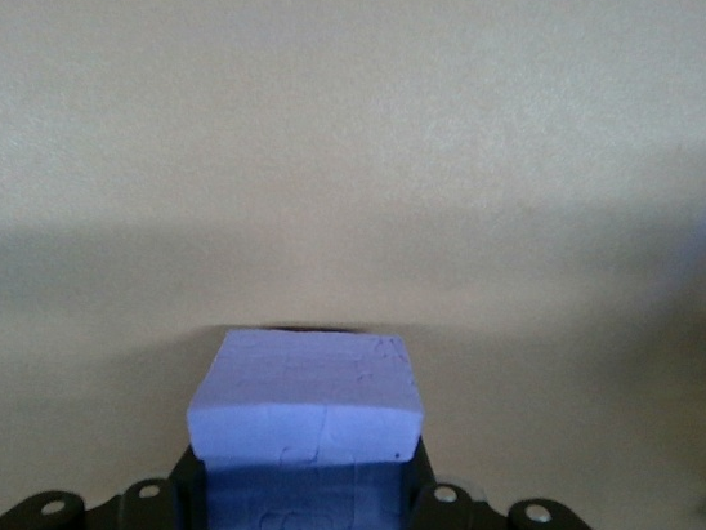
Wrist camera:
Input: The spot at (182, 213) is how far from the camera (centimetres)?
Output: It's roughly 18.9 centimeters from the lens.
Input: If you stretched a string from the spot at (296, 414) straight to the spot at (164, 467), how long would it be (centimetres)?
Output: About 11.1 centimeters apart.
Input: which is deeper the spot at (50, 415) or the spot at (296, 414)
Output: Probably the spot at (50, 415).
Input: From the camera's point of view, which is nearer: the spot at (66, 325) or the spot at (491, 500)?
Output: The nearer one is the spot at (66, 325).
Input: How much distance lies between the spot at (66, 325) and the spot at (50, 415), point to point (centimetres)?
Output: Approximately 3.8 centimeters.
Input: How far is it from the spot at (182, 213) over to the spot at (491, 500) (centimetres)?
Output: Roughly 18.4 centimeters.
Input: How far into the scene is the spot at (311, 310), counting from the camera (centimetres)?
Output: I'd estimate 20.1 centimeters.
